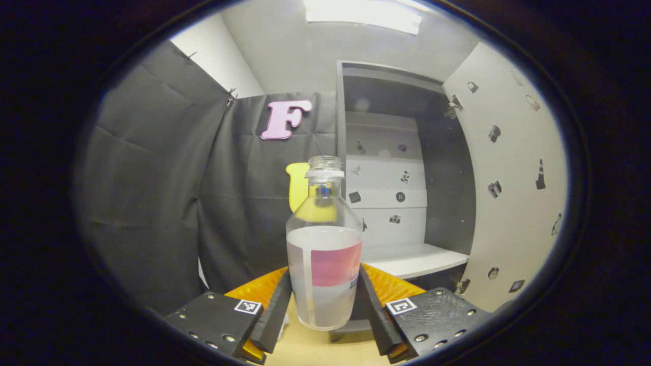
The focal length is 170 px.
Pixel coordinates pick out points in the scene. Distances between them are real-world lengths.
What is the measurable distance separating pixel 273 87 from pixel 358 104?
2.512 m

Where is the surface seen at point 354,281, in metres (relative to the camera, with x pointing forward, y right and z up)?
(0.108, 0.024, -0.089)

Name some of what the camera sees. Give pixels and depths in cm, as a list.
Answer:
- shelf (412,259): 37.5 cm
- cabinet (402,193): 59.2 cm
- bottle (324,244): 9.8 cm

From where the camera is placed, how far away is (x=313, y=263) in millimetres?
98

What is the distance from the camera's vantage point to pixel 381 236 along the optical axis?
566 millimetres

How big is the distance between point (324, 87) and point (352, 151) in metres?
2.318

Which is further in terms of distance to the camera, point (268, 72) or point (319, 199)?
point (268, 72)

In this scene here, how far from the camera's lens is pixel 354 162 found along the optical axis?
24.82 inches

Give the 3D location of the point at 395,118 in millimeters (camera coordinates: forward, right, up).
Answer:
(666, 342, 360)

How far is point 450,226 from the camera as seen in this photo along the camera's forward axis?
39.8 cm

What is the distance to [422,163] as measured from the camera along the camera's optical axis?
0.612 meters

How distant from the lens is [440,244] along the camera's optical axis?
1.428ft

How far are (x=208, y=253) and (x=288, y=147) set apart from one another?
2.820 feet

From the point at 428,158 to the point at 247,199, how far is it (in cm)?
88.1

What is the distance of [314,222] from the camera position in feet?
0.342

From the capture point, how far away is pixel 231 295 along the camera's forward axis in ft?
0.236

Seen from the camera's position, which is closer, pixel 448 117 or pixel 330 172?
pixel 330 172

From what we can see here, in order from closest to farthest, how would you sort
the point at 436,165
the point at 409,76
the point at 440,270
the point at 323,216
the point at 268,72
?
the point at 323,216, the point at 440,270, the point at 409,76, the point at 436,165, the point at 268,72
